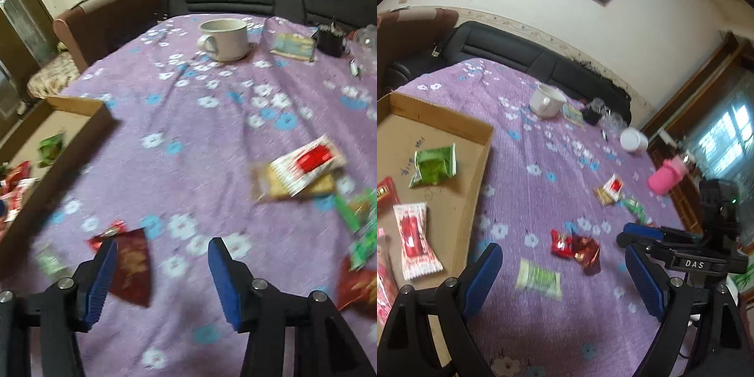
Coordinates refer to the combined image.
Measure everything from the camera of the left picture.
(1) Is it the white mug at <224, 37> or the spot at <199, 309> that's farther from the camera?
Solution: white mug at <224, 37>
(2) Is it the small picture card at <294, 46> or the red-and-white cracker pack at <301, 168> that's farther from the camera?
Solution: small picture card
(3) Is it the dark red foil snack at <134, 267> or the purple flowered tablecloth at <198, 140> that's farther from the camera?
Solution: purple flowered tablecloth
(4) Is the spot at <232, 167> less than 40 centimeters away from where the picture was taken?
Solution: Yes.
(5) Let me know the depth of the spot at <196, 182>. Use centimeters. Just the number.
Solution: 21.1
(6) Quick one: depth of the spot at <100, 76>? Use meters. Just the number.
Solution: 0.385
